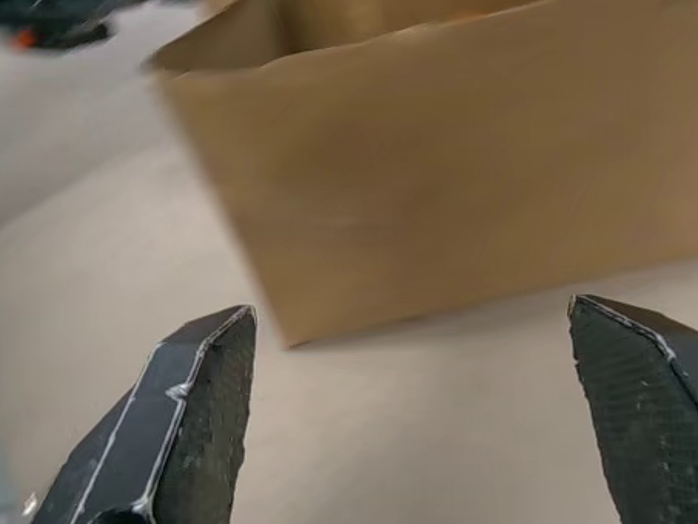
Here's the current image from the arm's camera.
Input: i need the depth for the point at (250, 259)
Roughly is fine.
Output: 21 cm.
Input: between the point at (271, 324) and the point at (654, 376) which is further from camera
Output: The point at (271, 324).
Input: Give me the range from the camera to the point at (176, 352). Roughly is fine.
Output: 8 cm.
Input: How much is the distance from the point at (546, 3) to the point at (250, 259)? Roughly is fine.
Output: 12 cm.
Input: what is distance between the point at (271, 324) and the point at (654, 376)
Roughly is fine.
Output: 20 cm.
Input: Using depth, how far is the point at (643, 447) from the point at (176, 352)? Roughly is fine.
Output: 6 cm.
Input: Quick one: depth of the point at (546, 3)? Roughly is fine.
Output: 15 cm.
